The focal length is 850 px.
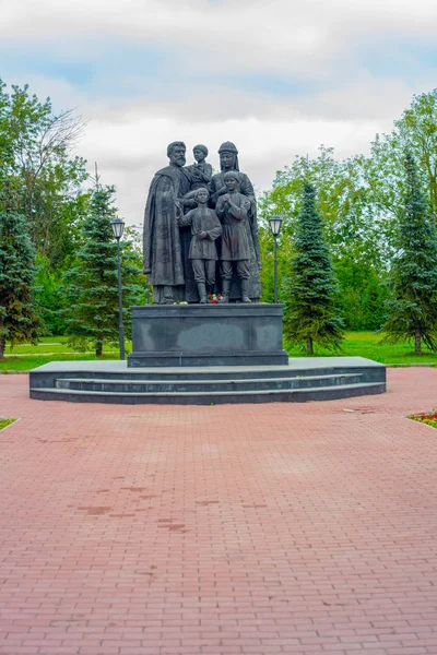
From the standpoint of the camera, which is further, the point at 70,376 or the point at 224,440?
the point at 70,376

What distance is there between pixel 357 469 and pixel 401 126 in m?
37.2

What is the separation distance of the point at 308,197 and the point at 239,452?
67.5ft

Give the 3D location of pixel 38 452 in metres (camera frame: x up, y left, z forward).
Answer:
(-1.46, 2.10, 9.91)

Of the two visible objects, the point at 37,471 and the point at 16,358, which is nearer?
the point at 37,471

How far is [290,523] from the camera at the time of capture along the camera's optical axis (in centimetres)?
658

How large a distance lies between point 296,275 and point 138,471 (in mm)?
20202

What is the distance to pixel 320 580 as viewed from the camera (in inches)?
206

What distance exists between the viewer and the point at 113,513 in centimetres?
696

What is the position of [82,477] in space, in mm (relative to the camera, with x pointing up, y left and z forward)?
(-1487, 1346, 8406)

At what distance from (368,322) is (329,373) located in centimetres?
2817

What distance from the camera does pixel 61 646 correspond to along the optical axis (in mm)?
4254

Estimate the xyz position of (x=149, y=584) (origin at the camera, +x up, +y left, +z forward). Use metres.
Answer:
(-1.57, 0.42, 5.18)

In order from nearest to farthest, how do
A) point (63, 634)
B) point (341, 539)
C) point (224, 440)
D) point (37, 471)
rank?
point (63, 634)
point (341, 539)
point (37, 471)
point (224, 440)

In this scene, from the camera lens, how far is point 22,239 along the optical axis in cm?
2780

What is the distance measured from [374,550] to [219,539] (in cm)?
111

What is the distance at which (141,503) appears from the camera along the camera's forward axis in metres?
7.29

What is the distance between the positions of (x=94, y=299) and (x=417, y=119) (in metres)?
22.6

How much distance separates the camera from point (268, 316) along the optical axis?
16375mm

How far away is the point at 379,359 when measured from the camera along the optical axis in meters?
25.7

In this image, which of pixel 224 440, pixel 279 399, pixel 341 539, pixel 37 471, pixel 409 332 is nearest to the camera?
pixel 341 539

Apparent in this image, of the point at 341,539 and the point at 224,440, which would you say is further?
the point at 224,440

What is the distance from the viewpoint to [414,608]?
472cm
